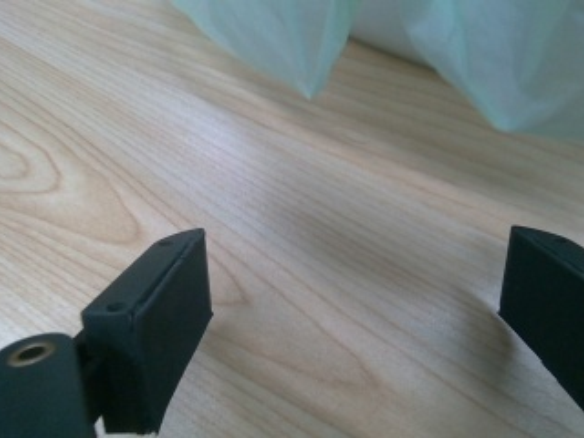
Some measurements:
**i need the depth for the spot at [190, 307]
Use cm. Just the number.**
8.0

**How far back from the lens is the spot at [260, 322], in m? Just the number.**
0.106

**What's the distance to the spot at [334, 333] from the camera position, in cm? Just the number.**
10.3

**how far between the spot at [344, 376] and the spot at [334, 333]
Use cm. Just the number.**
1.1

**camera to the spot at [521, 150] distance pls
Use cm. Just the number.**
12.5

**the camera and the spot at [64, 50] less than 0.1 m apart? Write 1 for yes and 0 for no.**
0

